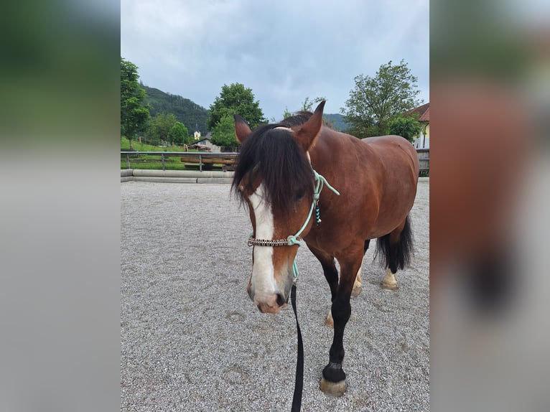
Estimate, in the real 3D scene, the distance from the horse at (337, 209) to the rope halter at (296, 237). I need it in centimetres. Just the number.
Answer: 38
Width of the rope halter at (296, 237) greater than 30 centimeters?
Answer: No.
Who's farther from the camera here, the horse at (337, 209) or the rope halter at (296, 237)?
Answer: horse
